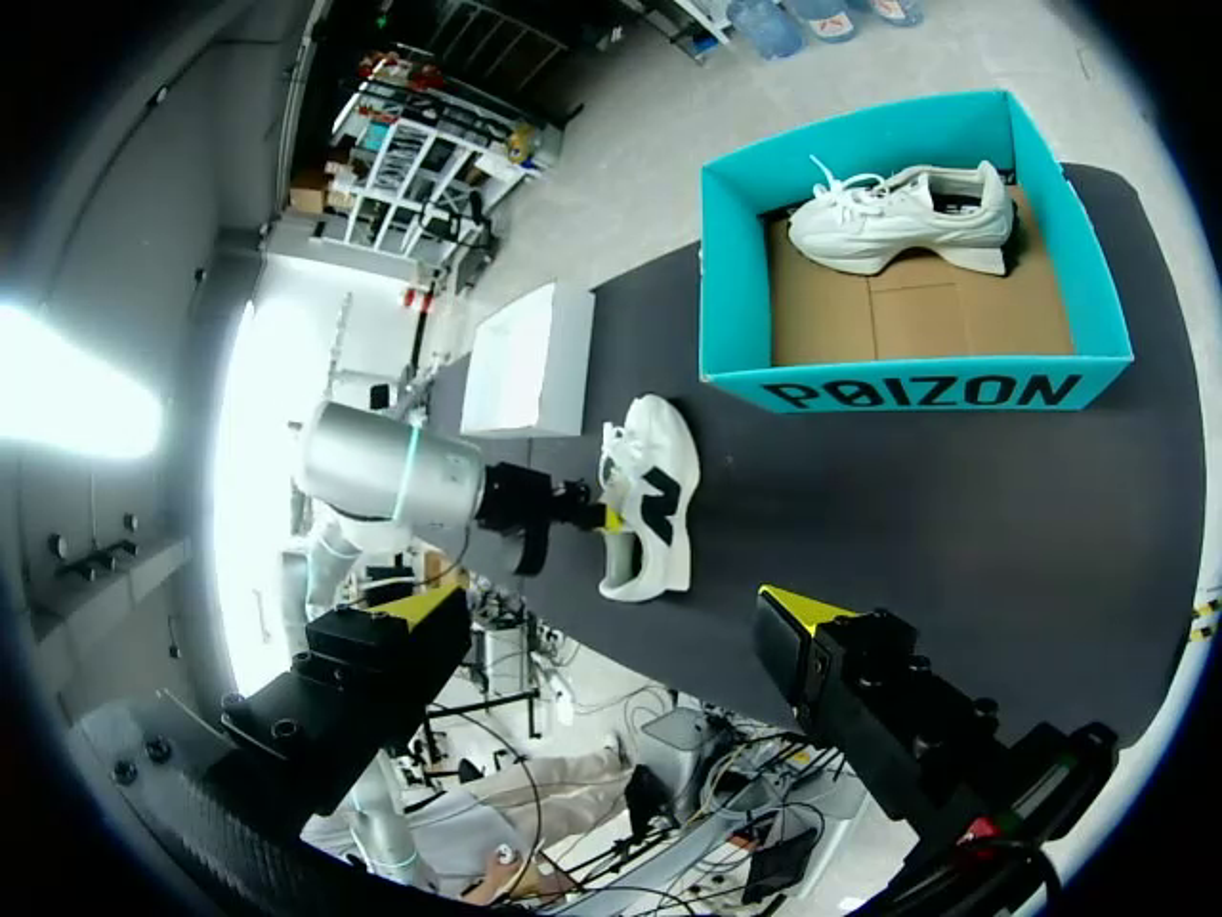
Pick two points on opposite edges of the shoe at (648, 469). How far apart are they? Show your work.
Actual span ≈ 28.0 cm
Endpoints: (648, 396), (648, 598)
Span in the image = 598 − 396 = 202 px
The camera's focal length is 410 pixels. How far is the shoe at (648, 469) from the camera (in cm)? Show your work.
Depth = focal length × actual span / span in the image = 410 × 28.0 / 202 = 56.8 cm
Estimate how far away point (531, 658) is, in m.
2.093
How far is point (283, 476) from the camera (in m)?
3.282
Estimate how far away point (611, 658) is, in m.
0.641
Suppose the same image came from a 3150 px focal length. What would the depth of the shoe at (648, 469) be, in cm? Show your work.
Depth = focal length × actual span / span in the image = 3150 × 28.0 / 202 = 436.6 cm
